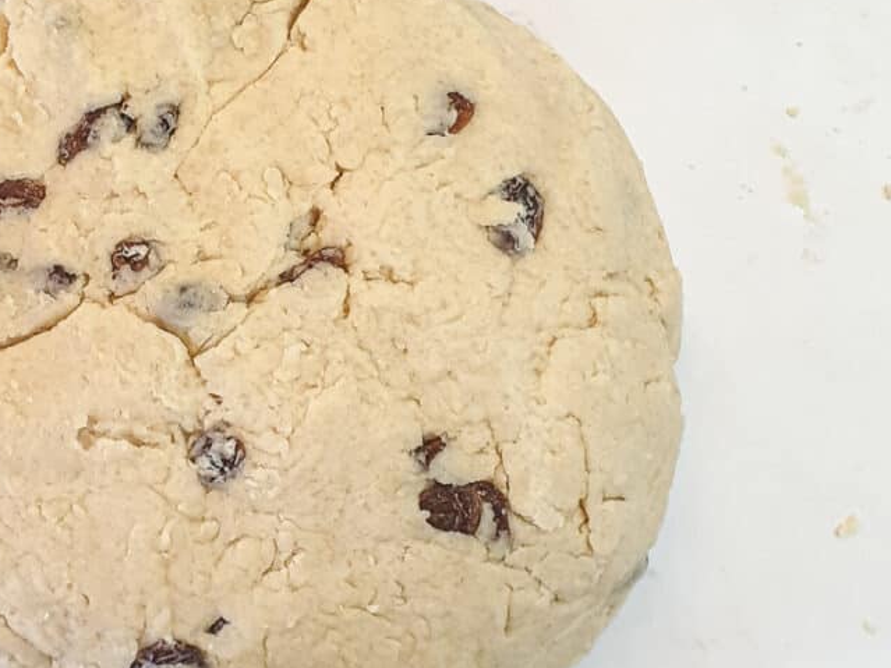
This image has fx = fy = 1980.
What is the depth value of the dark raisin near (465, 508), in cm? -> ~36.1 centimeters
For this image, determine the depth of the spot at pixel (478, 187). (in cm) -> ~37.0 centimeters
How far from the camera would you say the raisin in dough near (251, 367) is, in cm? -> ~35.9 centimeters
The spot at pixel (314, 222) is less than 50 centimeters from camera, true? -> yep
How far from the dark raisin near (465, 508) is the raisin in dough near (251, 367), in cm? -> ~4.7 centimeters
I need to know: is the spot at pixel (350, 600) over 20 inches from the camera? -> nope
